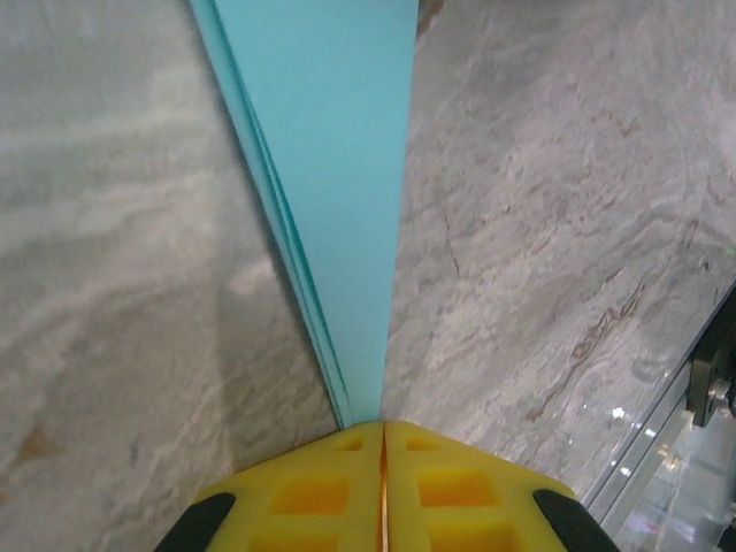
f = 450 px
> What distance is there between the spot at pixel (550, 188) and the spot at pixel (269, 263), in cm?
7.6 centimeters.
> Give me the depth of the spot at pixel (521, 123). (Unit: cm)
9.7 centimeters.
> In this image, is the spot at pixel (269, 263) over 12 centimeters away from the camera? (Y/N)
N.
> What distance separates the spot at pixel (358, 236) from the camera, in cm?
7.6 centimeters.
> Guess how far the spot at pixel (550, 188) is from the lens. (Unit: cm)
11.1 centimeters.
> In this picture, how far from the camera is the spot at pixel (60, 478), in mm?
56 millimeters.
